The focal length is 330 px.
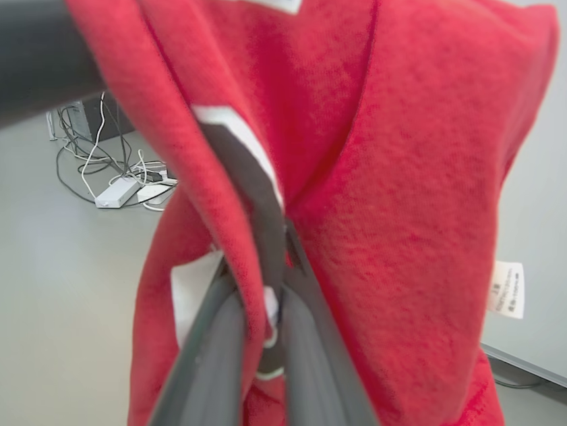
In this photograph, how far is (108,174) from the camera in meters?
1.34

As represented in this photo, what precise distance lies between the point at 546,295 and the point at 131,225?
104.8 cm

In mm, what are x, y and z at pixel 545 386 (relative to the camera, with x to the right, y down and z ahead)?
(501, 331, 633)

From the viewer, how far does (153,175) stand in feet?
4.26

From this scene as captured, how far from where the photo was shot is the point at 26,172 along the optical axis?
1.35m

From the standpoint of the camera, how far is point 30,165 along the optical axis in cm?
141.8

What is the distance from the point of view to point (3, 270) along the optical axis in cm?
83.6

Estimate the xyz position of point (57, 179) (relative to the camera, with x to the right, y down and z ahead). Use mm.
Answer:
(-928, -136, 1296)

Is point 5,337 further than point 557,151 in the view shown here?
Yes

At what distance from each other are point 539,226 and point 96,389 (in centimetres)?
77.9

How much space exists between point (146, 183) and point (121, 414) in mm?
878

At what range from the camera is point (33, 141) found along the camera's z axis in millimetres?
1673

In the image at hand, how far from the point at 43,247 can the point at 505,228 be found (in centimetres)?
112.6

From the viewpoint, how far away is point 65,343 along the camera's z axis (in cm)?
65.8

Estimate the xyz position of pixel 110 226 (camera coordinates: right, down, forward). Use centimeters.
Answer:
(-55.8, 4.3, 103.2)

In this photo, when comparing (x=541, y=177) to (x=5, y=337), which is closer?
(x=541, y=177)

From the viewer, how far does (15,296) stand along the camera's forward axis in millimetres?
761

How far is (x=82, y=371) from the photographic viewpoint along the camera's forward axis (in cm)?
60.9

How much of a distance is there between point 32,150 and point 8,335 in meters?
1.25

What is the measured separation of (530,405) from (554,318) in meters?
0.20
